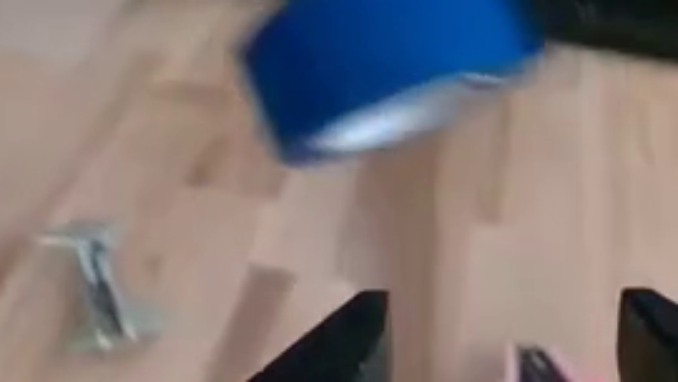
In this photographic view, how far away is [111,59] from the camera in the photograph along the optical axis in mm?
452

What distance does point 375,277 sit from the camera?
0.34m

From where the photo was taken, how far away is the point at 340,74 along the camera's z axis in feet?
0.47

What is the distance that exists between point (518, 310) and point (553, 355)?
0.03 metres

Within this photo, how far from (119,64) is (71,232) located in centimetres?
12.6

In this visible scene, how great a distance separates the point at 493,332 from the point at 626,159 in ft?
0.47

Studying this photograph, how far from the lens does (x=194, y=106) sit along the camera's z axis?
0.42 metres

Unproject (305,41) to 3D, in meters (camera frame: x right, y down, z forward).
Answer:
(-0.006, -0.026, 0.146)

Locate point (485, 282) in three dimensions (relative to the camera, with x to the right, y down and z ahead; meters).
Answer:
(0.063, 0.039, 0.344)

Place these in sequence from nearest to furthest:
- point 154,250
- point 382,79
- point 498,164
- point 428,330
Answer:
1. point 382,79
2. point 428,330
3. point 154,250
4. point 498,164

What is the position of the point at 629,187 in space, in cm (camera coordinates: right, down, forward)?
(14.5, -0.2, 39.4)

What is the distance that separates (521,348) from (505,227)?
75 millimetres

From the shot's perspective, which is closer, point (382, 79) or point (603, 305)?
point (382, 79)

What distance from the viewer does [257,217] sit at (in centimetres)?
36.7

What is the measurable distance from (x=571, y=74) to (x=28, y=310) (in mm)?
310

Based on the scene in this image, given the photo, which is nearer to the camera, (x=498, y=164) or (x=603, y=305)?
(x=603, y=305)

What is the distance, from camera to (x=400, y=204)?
14.88 inches

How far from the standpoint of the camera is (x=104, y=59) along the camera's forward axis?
452 millimetres

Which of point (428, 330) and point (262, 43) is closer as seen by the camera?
point (262, 43)

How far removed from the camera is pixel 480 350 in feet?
1.04

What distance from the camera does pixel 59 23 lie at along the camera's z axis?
474 millimetres

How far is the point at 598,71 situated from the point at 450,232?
17.1 centimetres

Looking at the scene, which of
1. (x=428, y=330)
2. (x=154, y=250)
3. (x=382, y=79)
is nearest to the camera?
(x=382, y=79)
